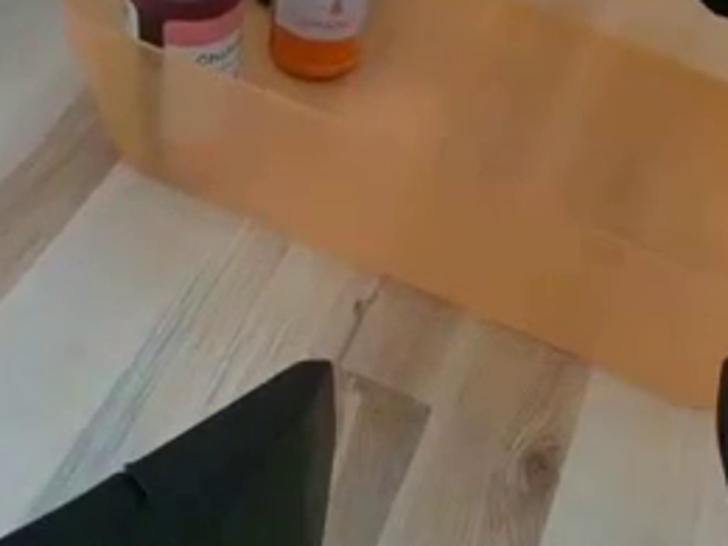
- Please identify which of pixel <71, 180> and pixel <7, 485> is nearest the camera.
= pixel <7, 485>
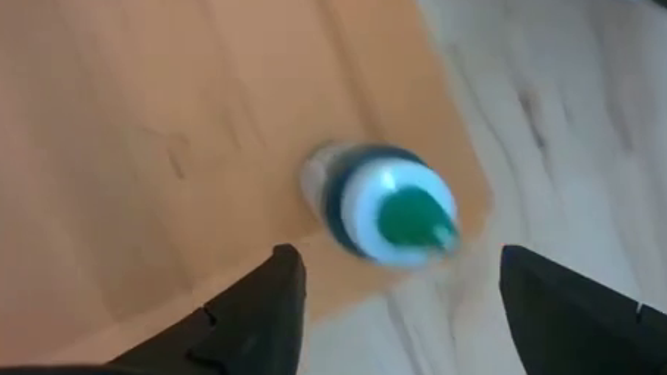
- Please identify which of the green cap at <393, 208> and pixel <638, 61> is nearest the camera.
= green cap at <393, 208>
